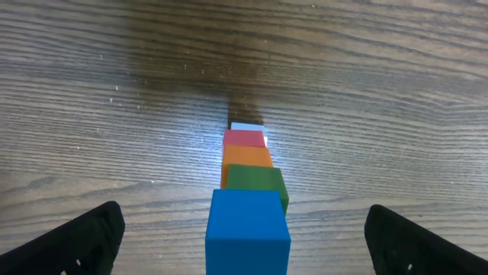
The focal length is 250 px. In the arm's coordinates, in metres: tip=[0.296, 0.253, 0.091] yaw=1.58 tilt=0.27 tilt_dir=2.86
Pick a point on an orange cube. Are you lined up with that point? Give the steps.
Orange cube: at (239, 155)
Going straight down, the gripper lands at: (245, 214)
Error right in the image ≈ -0.002 m
Error up in the image ≈ 0.008 m
Image right, in the arm's axes = (cos(yaw), sin(yaw)) = (cos(1.58), sin(1.58)) = (-0.009, 1.000)
Image up, in the arm's axes = (-sin(yaw), cos(yaw)) = (-1.000, -0.009)
Move = error right · image right + error up · image up = -0.002 · (-0.009, 1.000) + 0.008 · (-1.000, -0.009) = (-0.008, -0.002) m
Target = tip + move = (0.296, 0.253) + (-0.008, -0.002) = (0.288, 0.251) m
Distance to move = √((-0.008)² + (-0.002)²) = 0.008 m
Lined up (within 0.02 m)? 0.008 < 0.02, so yes
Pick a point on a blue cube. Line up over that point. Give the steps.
Blue cube: at (248, 241)
Going straight down, the gripper lands at: (245, 214)
Error right in the image ≈ 0.001 m
Error up in the image ≈ 0.001 m
Image right, in the arm's axes = (cos(yaw), sin(yaw)) = (cos(1.58), sin(1.58)) = (-0.009, 1.000)
Image up, in the arm's axes = (-sin(yaw), cos(yaw)) = (-1.000, -0.009)
Move = error right · image right + error up · image up = 0.001 · (-0.009, 1.000) + 0.001 · (-1.000, -0.009) = (-0.001, 0.001) m
Target = tip + move = (0.296, 0.253) + (-0.001, 0.001) = (0.295, 0.254) m
Distance to move = √((-0.001)² + 0.001²) = 0.001 m
Lined up to begin with (within 0.02 m)? 0.001 < 0.02, so yes
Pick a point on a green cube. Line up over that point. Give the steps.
Green cube: at (248, 178)
Going straight down, the gripper lands at: (245, 214)
Error right in the image ≈ 0.002 m
Error up in the image ≈ 0.005 m
Image right, in the arm's axes = (cos(yaw), sin(yaw)) = (cos(1.58), sin(1.58)) = (-0.009, 1.000)
Image up, in the arm's axes = (-sin(yaw), cos(yaw)) = (-1.000, -0.009)
Move = error right · image right + error up · image up = 0.002 · (-0.009, 1.000) + 0.005 · (-1.000, -0.009) = (-0.005, 0.002) m
Target = tip + move = (0.296, 0.253) + (-0.005, 0.002) = (0.291, 0.255) m
Distance to move = √((-0.005)² + 0.002²) = 0.005 m
Lined up to begin with (within 0.02 m)? 0.005 < 0.02, so yes
